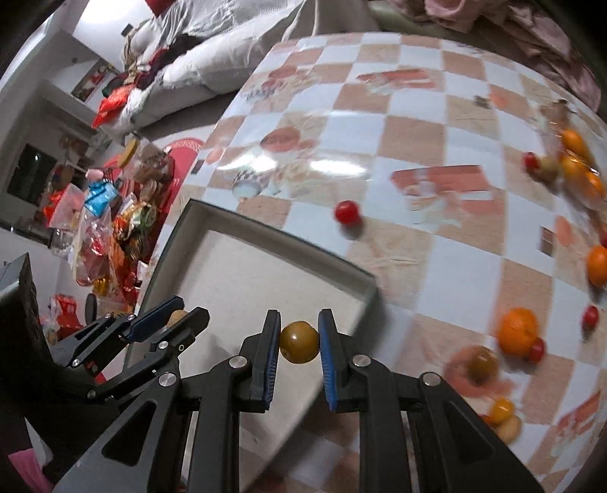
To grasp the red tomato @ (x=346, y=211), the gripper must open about 20 mm.
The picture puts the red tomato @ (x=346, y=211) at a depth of 177 mm.
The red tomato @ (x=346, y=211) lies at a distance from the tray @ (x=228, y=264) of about 126 mm.
